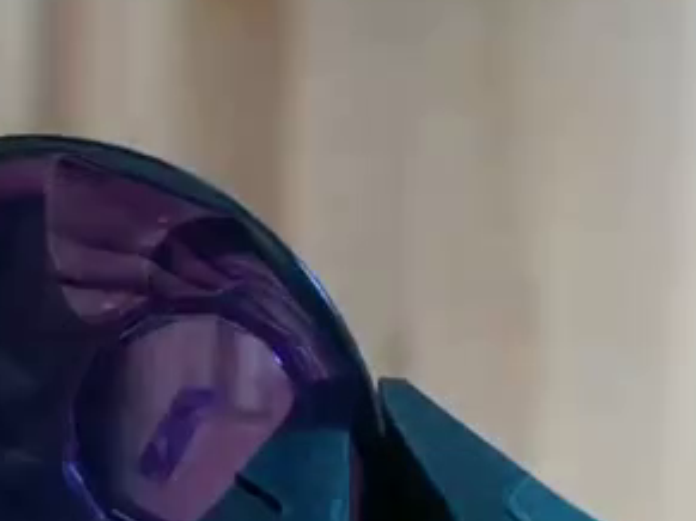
Is the surface at (379, 400) in excess of 200 millimetres from the lens? Write 1 for yes and 0 for no. Answer: 0
Q: distance between the surface at (690, 37) and the surface at (565, 94) in mm? Digits only. Answer: 46
How far is it from the surface at (340, 118) over to the surface at (587, 311) in mm? Digits only. Answer: 106
How far into the scene is the surface at (565, 94), counting from the camera in mm? Digits only. Answer: 269
If I'm looking through this camera, how far away is the surface at (527, 209) in mm? Digits only. Answer: 269
Compute the depth of the surface at (690, 37) in camera coordinates. Give it in mm. Digits only. Answer: 272
i need the depth for the surface at (618, 65)
Give it in mm. Digits only. Answer: 271
If I drew a straight line from the surface at (618, 65) to the surface at (527, 209), how long would it be in mm? Digits only. Answer: 57
